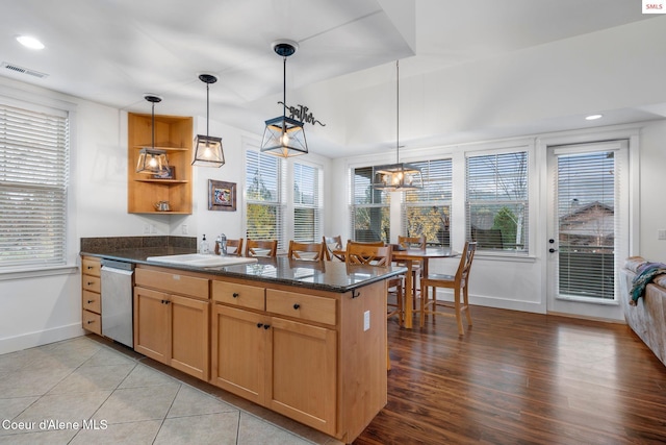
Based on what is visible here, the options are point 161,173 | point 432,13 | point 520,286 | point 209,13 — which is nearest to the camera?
point 209,13

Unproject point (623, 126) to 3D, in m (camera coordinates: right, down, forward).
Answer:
(3.57, -1.18, 4.16)

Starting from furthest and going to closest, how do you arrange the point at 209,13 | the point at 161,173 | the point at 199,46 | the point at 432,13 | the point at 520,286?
the point at 520,286 > the point at 161,173 > the point at 432,13 > the point at 199,46 > the point at 209,13

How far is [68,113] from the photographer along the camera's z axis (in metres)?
3.48

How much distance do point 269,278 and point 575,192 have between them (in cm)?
447

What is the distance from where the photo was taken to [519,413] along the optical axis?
2.16 metres

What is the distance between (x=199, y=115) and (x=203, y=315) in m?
2.60

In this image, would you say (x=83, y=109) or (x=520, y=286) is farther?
(x=520, y=286)

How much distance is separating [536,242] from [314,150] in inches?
142

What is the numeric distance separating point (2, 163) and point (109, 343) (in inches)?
75.8

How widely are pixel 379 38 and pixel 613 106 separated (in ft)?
10.0

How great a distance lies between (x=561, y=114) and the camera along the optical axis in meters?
3.94

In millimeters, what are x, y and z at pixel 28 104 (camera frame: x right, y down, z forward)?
(-2888, -1116, 3213)

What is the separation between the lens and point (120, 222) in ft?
12.8

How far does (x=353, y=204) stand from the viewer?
6.32 m

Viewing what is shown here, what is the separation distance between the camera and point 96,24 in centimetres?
216

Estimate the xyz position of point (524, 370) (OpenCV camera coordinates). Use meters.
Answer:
(1.58, 1.21, 2.78)

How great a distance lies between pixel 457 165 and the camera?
5262 millimetres

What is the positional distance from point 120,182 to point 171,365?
2.35 meters

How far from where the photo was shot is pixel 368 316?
2.02 m

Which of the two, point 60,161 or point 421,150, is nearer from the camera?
point 60,161

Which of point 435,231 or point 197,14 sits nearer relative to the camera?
point 197,14

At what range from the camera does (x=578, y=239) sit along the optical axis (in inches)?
177
